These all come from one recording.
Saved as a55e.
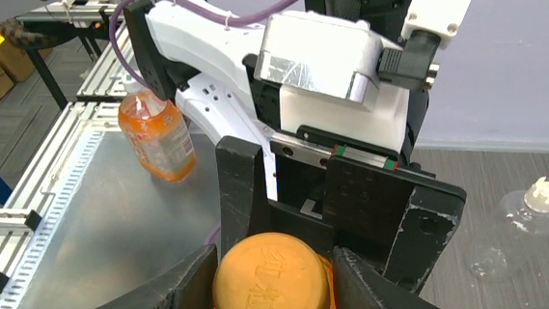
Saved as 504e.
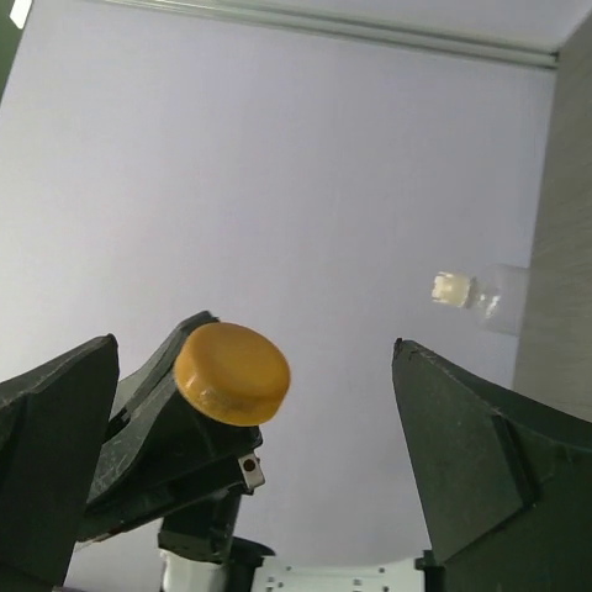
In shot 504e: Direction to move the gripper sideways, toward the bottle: right.
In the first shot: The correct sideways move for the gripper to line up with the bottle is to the right.
